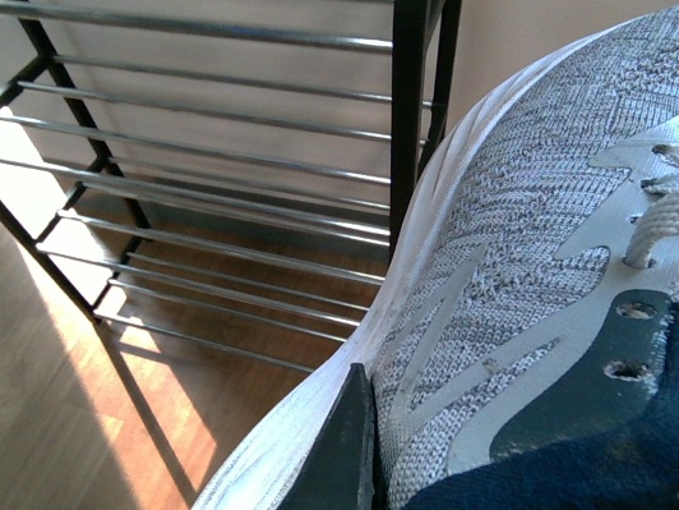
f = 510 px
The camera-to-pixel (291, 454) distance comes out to 104 mm.
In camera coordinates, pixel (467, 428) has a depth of 67 mm.
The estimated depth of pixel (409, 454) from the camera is 71 mm.
